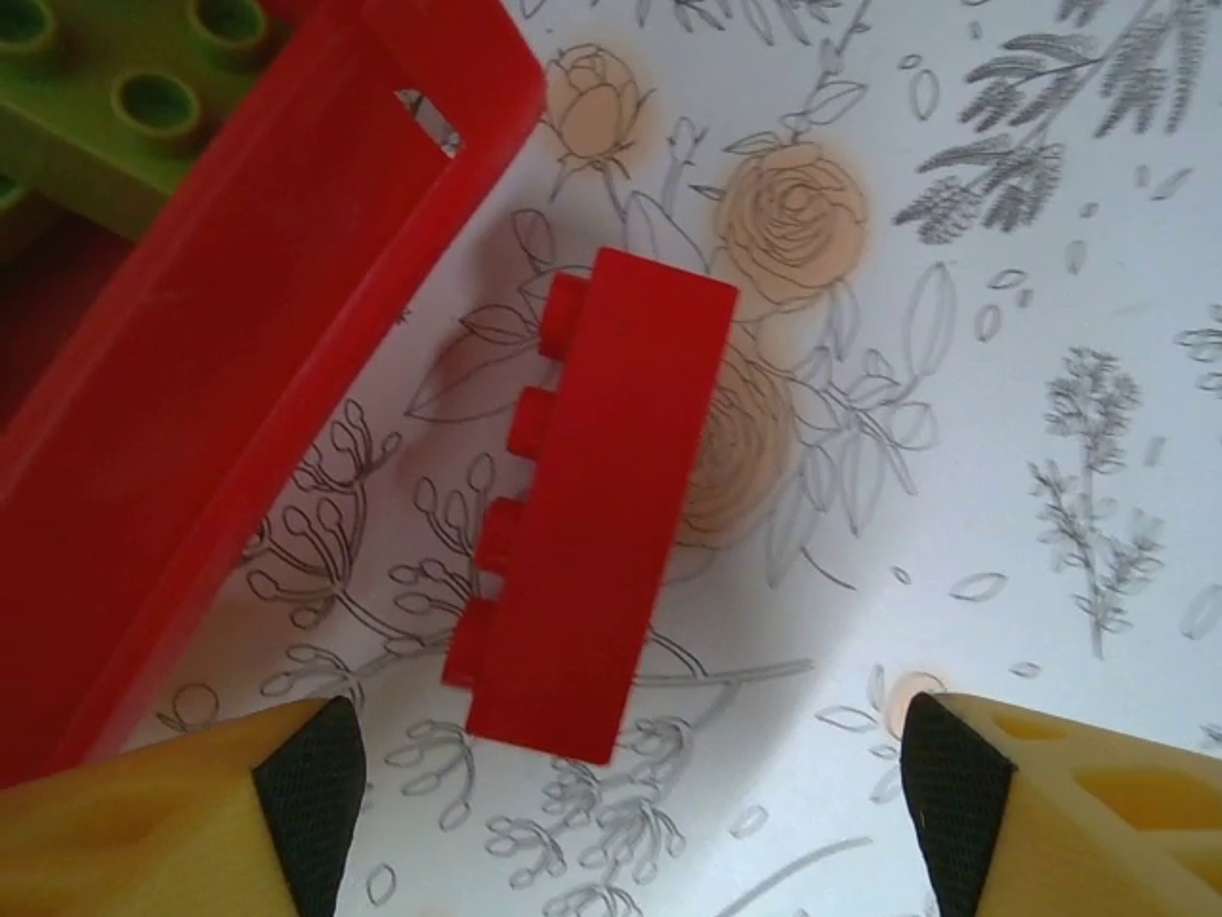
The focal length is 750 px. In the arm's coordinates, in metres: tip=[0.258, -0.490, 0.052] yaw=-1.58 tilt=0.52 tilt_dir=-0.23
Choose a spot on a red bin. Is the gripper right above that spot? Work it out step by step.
Red bin: at (230, 402)
Spot straight below the gripper: (631, 731)
Offset right in the picture ≈ -0.045 m
Offset up in the picture ≈ 0.042 m
Picture right, in the arm's axes = (cos(yaw), sin(yaw)) = (cos(-1.58), sin(-1.58)) = (-0.009, -1.000)
Picture up, in the arm's axes = (-sin(yaw), cos(yaw)) = (1.000, -0.009)
Move = offset right × picture right + offset up × picture up = -0.045 × (-0.009, -1.000) + 0.042 × (1.000, -0.009) = (0.042, 0.045) m
Target = tip + move = (0.258, -0.490) + (0.042, 0.045) = (0.300, -0.445) m
Length of the move = √(0.042² + 0.045²) = 0.062 m
Lined up (within 0.02 m)? 0.062 ≥ 0.02, so no
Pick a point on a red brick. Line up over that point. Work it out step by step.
Red brick: at (592, 507)
Spot straight below the gripper: (631, 731)
Offset right in the picture ≈ -0.004 m
Offset up in the picture ≈ 0.029 m
Picture right, in the arm's axes = (cos(yaw), sin(yaw)) = (cos(-1.58), sin(-1.58)) = (-0.009, -1.000)
Picture up, in the arm's axes = (-sin(yaw), cos(yaw)) = (1.000, -0.009)
Move = offset right × picture right + offset up × picture up = -0.004 × (-0.009, -1.000) + 0.029 × (1.000, -0.009) = (0.029, 0.004) m
Target = tip + move = (0.258, -0.490) + (0.029, 0.004) = (0.287, -0.486) m
Length of the move = √(0.029² + 0.004²) = 0.029 m
Lined up before moving (within 0.02 m)? 0.029 ≥ 0.02, so no
